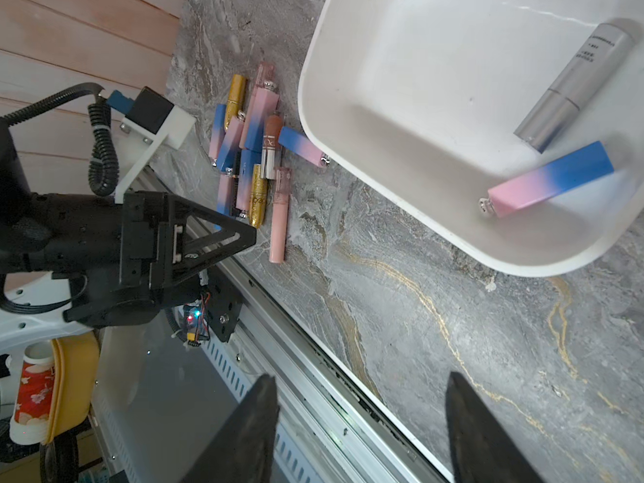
Prompt: What lateral offset separates the pink gloss tube at <282, 183> from the gripper's fingertips?
Response: 97 millimeters left

Prompt: how much up/down does the arm need to go, in the gripper frame, to face the lipstick at <583, 165> straight on
Response: 20 millimeters up

Prompt: How far in front of the tool tip does the lipstick at <583, 165> sit along the gripper's pointing direction, ignoring sideways offset?
Response: about 128 millimeters

